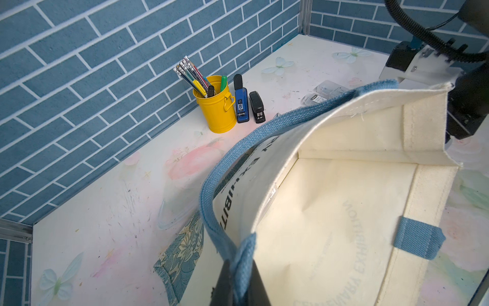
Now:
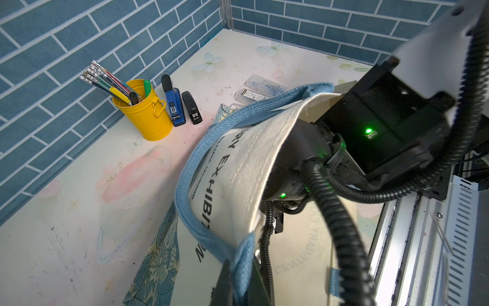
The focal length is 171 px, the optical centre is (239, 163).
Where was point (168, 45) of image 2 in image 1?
[244, 48]
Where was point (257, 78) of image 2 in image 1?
[330, 84]
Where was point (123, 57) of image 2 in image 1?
[205, 56]
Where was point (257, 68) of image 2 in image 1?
[331, 75]
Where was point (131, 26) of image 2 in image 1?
[217, 29]
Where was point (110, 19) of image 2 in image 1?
[203, 23]
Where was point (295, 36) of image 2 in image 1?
[383, 42]
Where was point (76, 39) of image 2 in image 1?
[174, 39]
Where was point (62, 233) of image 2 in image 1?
[134, 196]
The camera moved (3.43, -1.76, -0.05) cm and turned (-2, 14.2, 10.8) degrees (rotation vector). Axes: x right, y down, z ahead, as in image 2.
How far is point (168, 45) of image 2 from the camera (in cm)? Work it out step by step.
Same point in image 1: (244, 48)
Lens distortion: small, but non-square pixels can throw off triangulation
Estimated depth ≈ 58.5 cm
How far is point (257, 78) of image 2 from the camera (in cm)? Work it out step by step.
Same point in image 1: (330, 84)
Lens distortion: small, but non-square pixels can throw off triangulation
Estimated depth ≈ 56.1 cm
